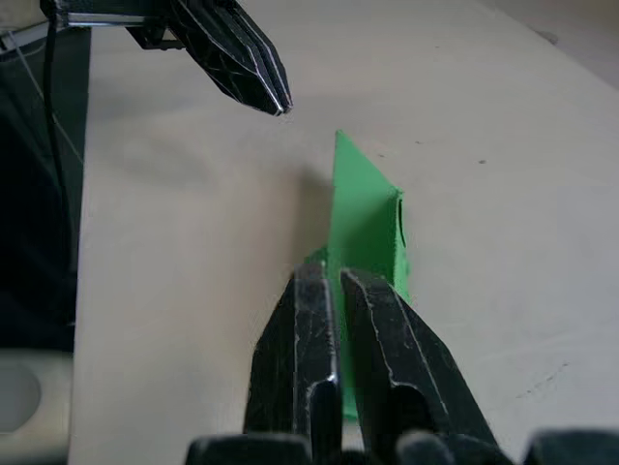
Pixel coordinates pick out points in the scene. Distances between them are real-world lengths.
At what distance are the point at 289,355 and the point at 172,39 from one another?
0.687ft

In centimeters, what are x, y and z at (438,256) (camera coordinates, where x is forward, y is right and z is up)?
(20.4, 6.8, -1.4)

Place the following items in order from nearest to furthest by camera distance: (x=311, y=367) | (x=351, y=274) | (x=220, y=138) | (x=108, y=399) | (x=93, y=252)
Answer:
(x=311, y=367)
(x=351, y=274)
(x=108, y=399)
(x=93, y=252)
(x=220, y=138)

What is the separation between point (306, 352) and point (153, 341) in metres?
0.114

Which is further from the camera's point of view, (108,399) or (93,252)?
(93,252)

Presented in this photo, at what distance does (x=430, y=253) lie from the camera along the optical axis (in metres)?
0.204

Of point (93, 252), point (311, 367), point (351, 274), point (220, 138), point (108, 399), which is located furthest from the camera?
point (220, 138)

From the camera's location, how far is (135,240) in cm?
18.1

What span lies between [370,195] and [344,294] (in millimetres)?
107

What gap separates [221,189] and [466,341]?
148 millimetres

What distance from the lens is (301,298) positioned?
0.075 meters

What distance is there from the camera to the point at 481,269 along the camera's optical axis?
199 mm

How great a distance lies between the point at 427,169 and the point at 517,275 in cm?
8.4

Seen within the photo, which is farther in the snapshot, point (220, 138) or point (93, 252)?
point (220, 138)

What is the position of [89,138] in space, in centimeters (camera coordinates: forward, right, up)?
(22.5, -13.3, 5.6)

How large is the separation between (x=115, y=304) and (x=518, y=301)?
0.188m

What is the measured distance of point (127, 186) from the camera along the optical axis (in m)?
0.201

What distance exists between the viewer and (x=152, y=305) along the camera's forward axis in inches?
6.45

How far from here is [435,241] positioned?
21.0 centimetres

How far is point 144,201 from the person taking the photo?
197mm

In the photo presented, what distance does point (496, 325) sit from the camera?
0.589ft

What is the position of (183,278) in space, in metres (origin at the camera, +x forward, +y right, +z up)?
(0.175, -0.059, -0.022)
